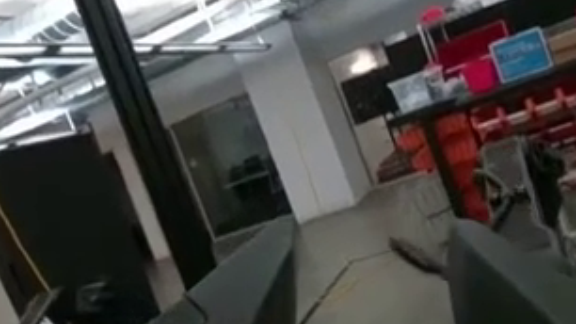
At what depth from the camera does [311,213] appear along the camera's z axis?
6.098m

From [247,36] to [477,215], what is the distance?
3908 millimetres

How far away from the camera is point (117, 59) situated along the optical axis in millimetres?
690

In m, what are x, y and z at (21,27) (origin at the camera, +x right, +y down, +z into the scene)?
(-1.892, -0.960, 4.312)

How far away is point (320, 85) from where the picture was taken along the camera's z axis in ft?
19.638

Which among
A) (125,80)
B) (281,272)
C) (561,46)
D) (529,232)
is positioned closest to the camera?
(281,272)

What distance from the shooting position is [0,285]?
256.3cm

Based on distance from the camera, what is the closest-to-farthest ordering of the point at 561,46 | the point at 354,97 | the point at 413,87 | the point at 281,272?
the point at 281,272
the point at 561,46
the point at 413,87
the point at 354,97

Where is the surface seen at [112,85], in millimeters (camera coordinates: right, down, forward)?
(-201, -88, 695)

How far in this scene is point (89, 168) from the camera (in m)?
3.343

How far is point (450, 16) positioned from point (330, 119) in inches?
69.73

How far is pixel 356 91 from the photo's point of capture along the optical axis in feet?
19.239

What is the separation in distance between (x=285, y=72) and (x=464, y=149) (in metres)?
3.624

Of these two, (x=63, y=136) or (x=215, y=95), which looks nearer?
(x=63, y=136)

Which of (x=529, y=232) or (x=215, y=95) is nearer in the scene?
(x=529, y=232)

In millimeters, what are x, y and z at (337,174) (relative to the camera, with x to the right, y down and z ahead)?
(502, 117, 6022)

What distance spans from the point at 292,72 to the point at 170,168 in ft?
17.843

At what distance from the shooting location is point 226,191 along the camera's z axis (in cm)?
610.6

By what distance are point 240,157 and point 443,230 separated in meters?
3.390

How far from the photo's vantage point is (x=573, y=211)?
87.58 inches

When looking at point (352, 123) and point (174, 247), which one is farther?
point (352, 123)

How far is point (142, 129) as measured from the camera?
69.5 centimetres

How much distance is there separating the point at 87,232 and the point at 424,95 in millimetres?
1859
